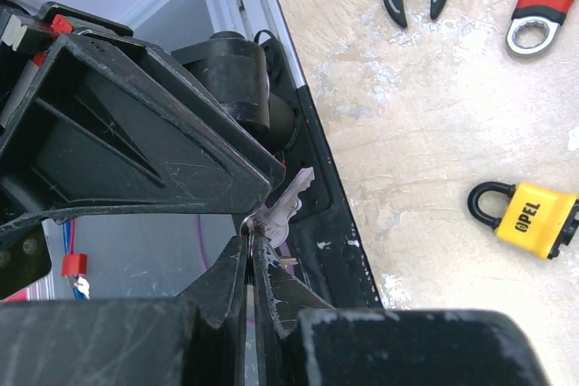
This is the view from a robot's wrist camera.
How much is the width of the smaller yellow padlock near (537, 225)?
roughly 1.7 inches
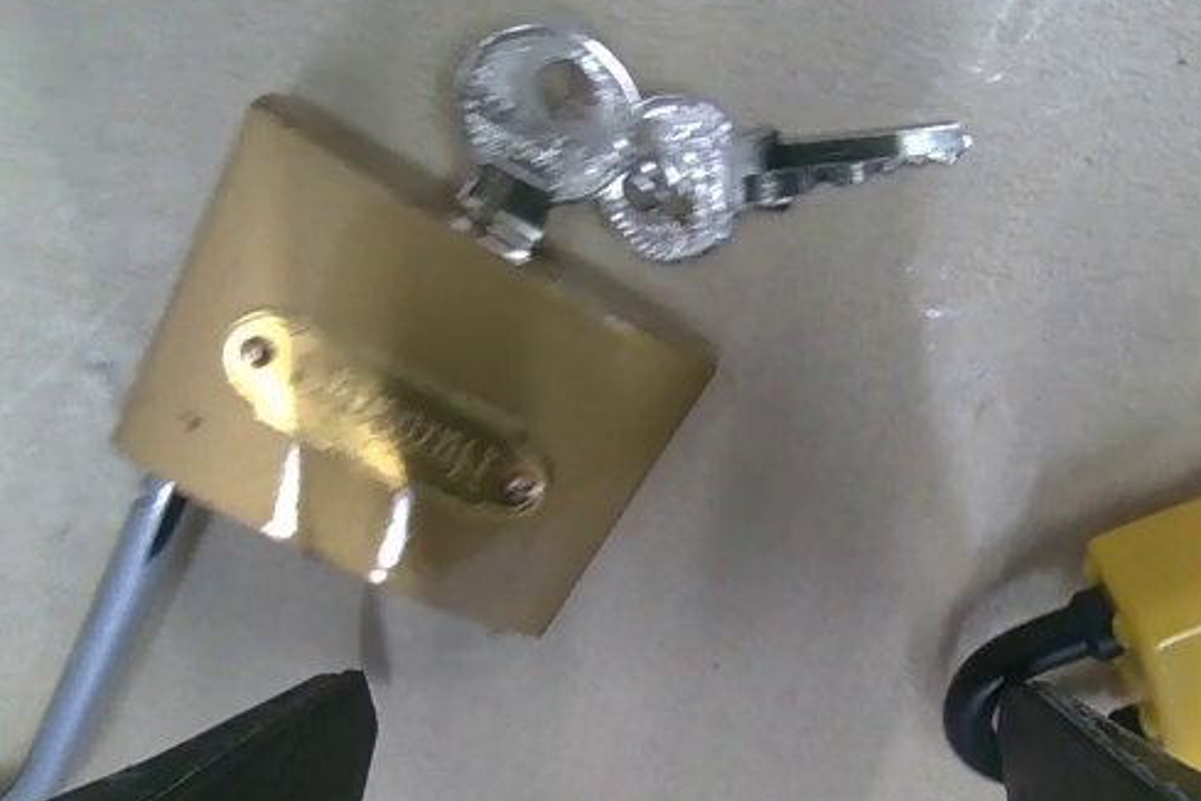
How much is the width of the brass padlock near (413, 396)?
roughly 2.2 inches
